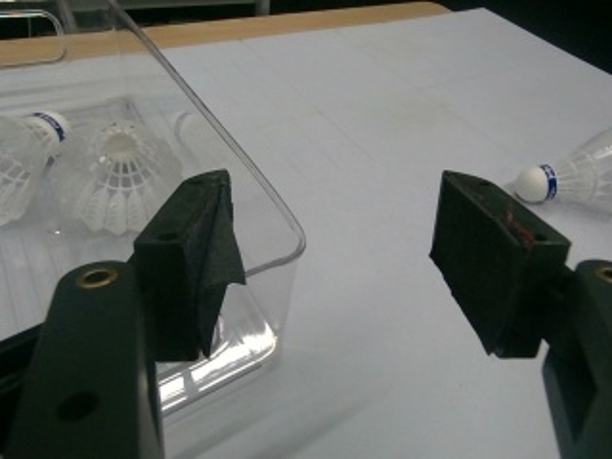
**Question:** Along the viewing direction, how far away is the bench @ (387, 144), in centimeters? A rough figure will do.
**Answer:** About 34 centimeters.

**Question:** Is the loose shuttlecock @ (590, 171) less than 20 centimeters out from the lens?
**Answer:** Nope.

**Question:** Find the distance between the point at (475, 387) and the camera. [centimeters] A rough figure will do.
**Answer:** Somewhere near 20 centimeters.

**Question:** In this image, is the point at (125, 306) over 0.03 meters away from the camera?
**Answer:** Yep.

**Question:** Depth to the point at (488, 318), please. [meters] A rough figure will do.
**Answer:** Maybe 0.09 meters.

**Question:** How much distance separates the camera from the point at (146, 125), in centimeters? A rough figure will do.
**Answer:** Approximately 30 centimeters.

